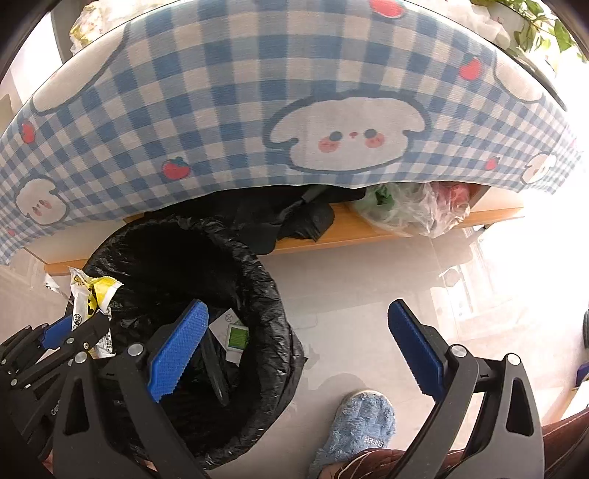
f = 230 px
I want to know how far the surface at (394, 413) is from the surface at (348, 342). A rough figure will do. Tell me briefly.
=> 18 cm
Which one is more distant from the lens: the surface at (348, 342) or the surface at (169, 170)? Answer in a sentence.
=> That would be the surface at (348, 342).
The surface at (364, 149) is how far from the camera? A rough figure will do. Tell me briefly.
=> Approximately 17 cm.
How far does the surface at (394, 413) lie from the point of view of this shot? A rough figure will do. Answer in a sentence.
=> Its depth is about 31 cm.
The surface at (330, 134) is how far from the surface at (192, 110)? A rough figure will do. Tell me briefly.
=> About 10 cm, straight-line.
Where along the depth axis is the surface at (458, 111), counting from the camera? A rough figure will do. Answer in a sentence.
=> It's about 13 cm away.
How distant is the surface at (169, 170) from the surface at (458, 111)? A rough figure will do. Tell me briefly.
=> 24 cm or so.
Is the surface at (192, 110) less than 20 cm from the camera? Answer yes or no.
=> Yes
